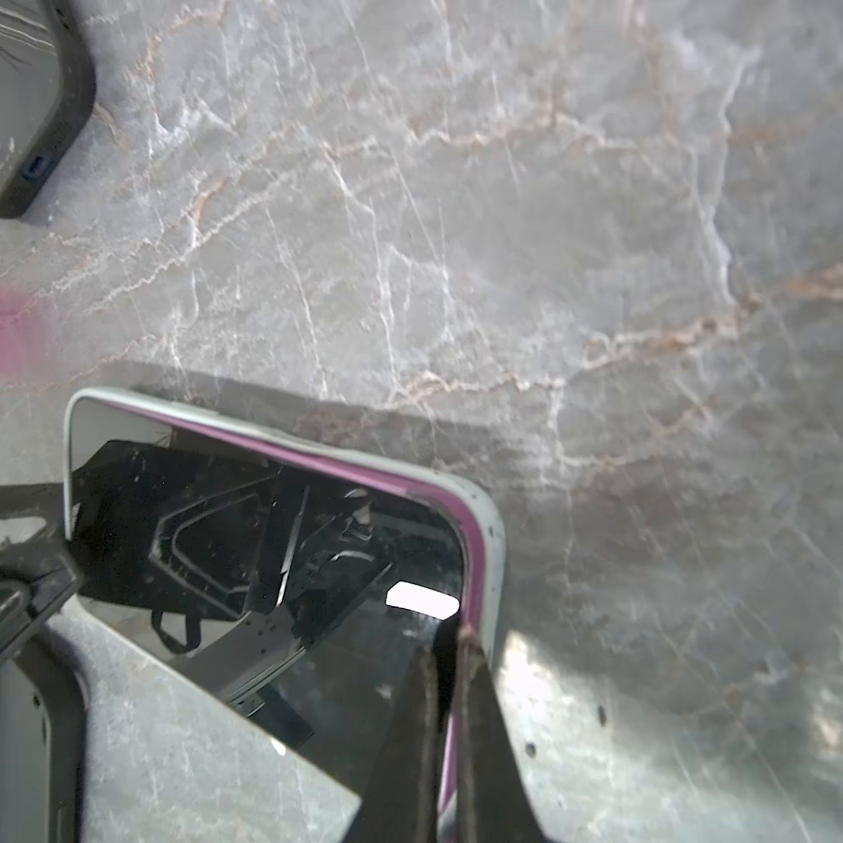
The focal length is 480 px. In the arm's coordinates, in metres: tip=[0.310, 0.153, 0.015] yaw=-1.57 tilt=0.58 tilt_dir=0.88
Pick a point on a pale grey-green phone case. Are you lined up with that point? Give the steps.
Pale grey-green phone case: pixel (491, 556)
Spot straight below the gripper: (467, 638)
Gap right in the image ≈ 0.005 m
Gap up in the image ≈ 0.018 m
Image right, in the arm's axes = (cos(yaw), sin(yaw)) = (cos(-1.57), sin(-1.57)) = (0.001, -1.000)
Image up, in the arm's axes = (-sin(yaw), cos(yaw)) = (1.000, 0.001)
Move = gap right × image right + gap up × image up = 0.005 × (0.001, -1.000) + 0.018 × (1.000, 0.001) = (0.018, -0.005) m
New position = tip + move = (0.310, 0.153) + (0.018, -0.005) = (0.328, 0.148) m
Distance to move = √(0.018² + (-0.005)²) = 0.019 m
Lined up (within 0.02 m)? 0.019 < 0.02, so yes
